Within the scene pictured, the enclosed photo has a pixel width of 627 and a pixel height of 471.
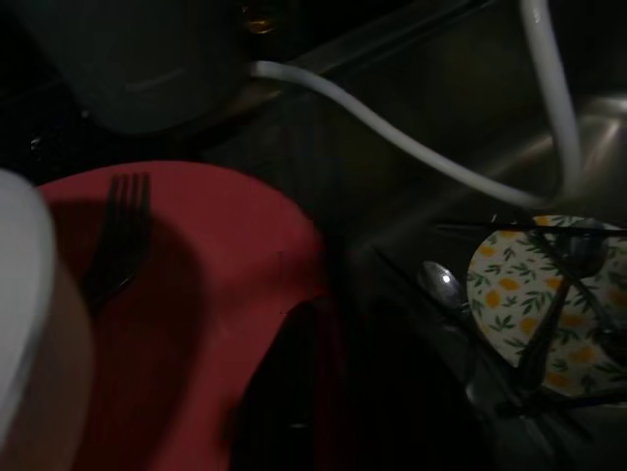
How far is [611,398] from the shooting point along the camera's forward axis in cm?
29.7

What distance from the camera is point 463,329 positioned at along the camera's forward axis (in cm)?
34.6

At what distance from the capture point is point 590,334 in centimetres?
32.8

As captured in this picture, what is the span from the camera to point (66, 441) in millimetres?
102

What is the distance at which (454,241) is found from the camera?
1.296 feet

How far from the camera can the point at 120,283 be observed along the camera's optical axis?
0.528 feet

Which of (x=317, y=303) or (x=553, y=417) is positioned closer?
(x=317, y=303)

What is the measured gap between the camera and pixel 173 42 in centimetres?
21.3

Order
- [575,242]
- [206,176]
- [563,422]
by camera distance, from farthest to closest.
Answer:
[575,242]
[563,422]
[206,176]

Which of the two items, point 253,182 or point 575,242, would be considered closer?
point 253,182

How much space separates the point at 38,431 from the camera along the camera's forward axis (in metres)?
0.097

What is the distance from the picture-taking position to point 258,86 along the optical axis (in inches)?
10.81

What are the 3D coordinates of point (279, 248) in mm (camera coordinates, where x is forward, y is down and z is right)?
(146, 4, -13)

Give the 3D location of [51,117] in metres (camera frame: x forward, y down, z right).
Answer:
(0.269, -0.081, -0.180)

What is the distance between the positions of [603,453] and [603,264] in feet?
0.533

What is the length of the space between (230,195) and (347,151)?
191mm

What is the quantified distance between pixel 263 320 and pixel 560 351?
0.291 m

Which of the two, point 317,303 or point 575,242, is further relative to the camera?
point 575,242

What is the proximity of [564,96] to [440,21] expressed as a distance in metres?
0.170

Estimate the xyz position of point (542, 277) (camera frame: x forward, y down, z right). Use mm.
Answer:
(364, 37, 207)

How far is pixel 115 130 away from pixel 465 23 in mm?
280

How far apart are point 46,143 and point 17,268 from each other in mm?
190

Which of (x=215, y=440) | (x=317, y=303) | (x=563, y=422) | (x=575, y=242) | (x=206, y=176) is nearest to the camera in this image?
(x=317, y=303)
